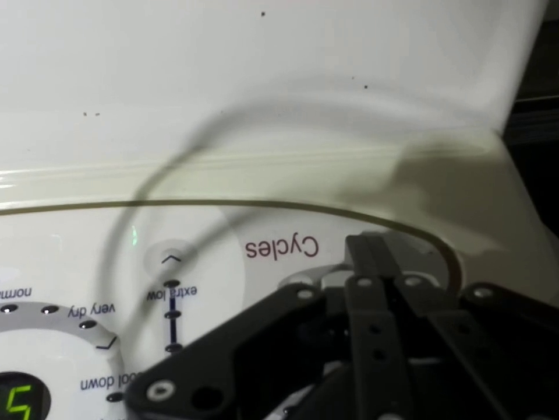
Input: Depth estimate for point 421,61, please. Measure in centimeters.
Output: 19 centimetres
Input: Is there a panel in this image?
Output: yep
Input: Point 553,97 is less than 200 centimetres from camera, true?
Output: yep
